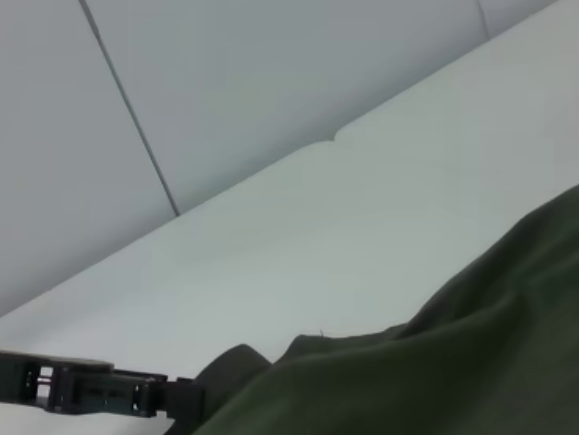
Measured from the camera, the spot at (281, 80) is 0.916 m away.
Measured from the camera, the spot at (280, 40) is 0.904 m away.
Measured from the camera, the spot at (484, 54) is 0.955 m away.
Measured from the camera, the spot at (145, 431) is 0.574 m away.
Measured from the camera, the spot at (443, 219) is 0.671 m away.
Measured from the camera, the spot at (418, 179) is 0.747 m away.
